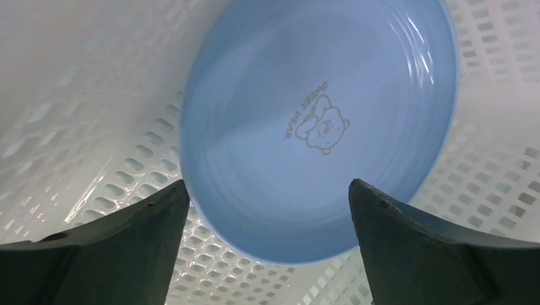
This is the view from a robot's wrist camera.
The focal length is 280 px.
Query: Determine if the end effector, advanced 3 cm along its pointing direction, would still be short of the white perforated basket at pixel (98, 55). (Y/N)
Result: Y
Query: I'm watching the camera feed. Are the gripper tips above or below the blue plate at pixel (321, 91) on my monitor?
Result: below
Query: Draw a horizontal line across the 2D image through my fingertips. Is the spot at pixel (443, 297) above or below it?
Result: below
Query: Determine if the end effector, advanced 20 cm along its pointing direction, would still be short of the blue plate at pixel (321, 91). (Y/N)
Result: N
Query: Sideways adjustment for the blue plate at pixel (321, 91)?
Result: 3.6 cm to the right
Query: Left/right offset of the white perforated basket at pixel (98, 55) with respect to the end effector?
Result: 8.6 cm to the left
